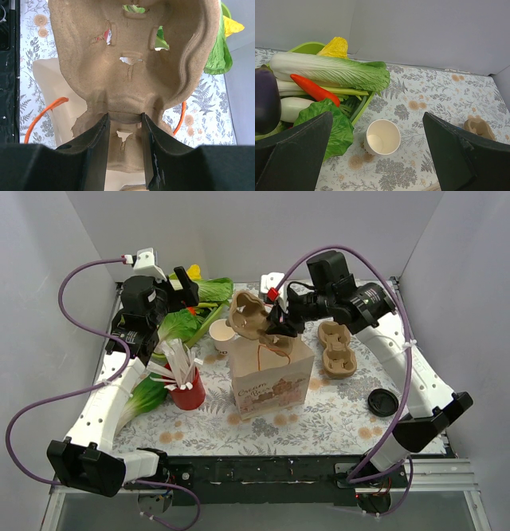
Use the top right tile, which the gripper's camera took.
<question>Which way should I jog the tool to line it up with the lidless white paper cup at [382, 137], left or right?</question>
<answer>right</answer>
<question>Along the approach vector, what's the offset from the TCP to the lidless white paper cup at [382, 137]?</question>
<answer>about 5.0 in</answer>
